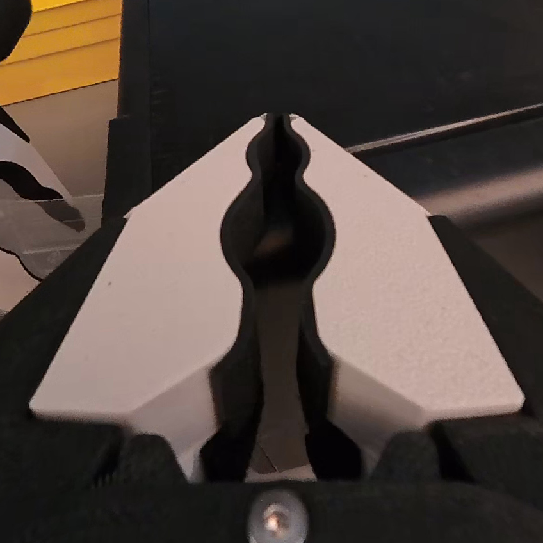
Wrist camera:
**The spot at pixel (289, 333) or the spot at pixel (488, 358), which one's closer?**
The nearer one is the spot at pixel (488, 358).

**Checking: how far is the spot at pixel (152, 358) from my camera right now?**
Around 7 cm.

**Quick one: depth of the spot at pixel (503, 324)?**
8 cm.

**Tell me which of the spot at pixel (334, 361) and the spot at pixel (314, 185) is more distant from the lens.**
I'd go with the spot at pixel (314, 185).

**what depth is the spot at pixel (48, 370) at**
Its depth is about 7 cm.

**Measure the straight-line distance from the spot at pixel (152, 358) to the spot at pixel (503, 324).**
approx 5 cm

**From the spot at pixel (289, 333), how far is the spot at pixel (48, 370)?**
Around 9 cm.

**Work out how far the spot at pixel (488, 358) is from the spot at pixel (314, 185).**
Roughly 5 cm.

